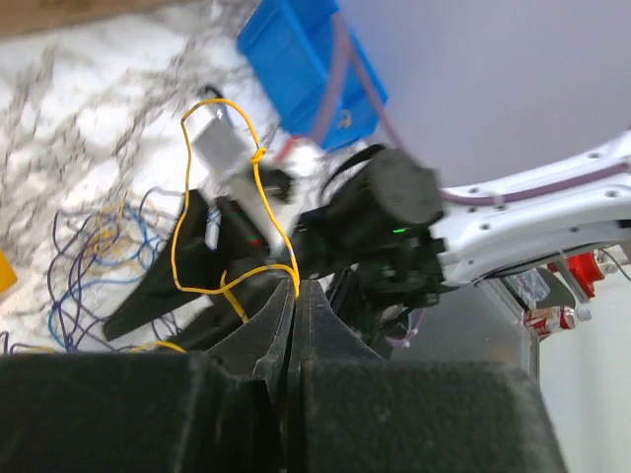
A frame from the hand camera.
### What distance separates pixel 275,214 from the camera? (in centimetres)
Estimated at 22.4cm.

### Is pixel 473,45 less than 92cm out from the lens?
yes

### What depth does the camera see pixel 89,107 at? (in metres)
About 0.406m from the camera.

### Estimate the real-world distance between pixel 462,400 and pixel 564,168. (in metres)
Approximately 0.341m.

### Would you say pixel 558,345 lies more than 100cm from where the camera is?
yes

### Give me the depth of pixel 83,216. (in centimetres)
The camera is 36.6cm from pixel 83,216.

